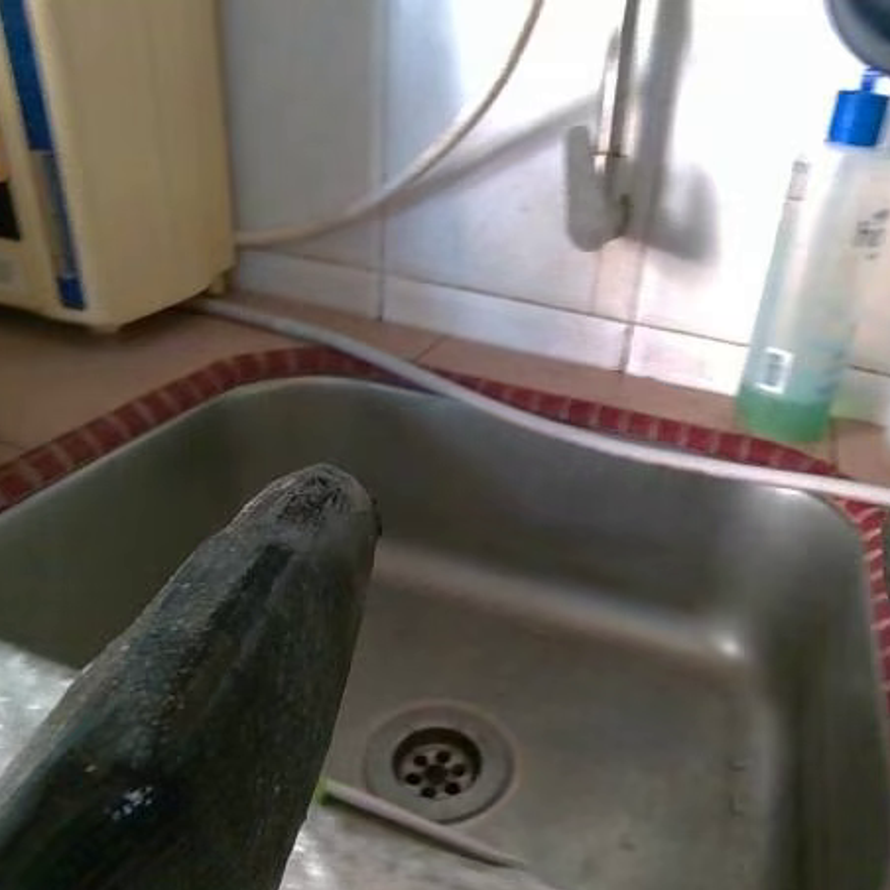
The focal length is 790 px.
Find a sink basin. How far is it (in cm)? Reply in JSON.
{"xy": [575, 572], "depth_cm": 54.6}
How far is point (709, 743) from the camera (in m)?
0.486
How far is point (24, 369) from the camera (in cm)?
45.9
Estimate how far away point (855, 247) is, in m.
0.447
